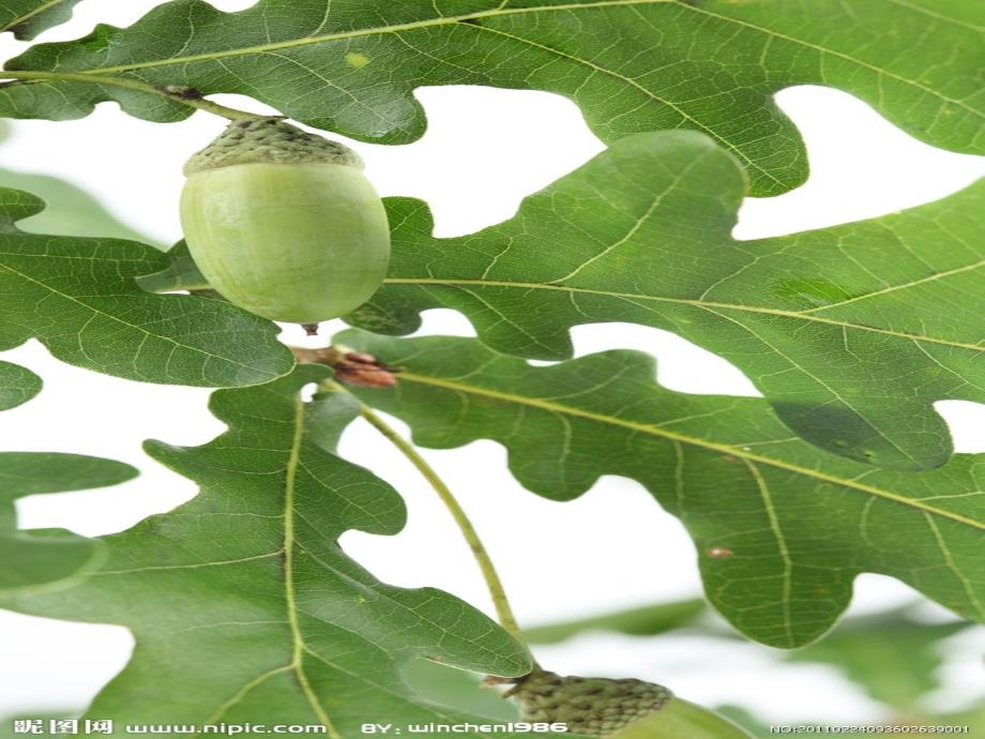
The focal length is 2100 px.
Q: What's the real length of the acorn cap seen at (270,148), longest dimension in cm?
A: I'd say 1.2 cm.
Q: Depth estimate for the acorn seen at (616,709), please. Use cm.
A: The camera is 17.3 cm from the acorn seen at (616,709).
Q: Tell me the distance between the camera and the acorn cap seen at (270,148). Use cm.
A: Estimated at 15.2 cm.
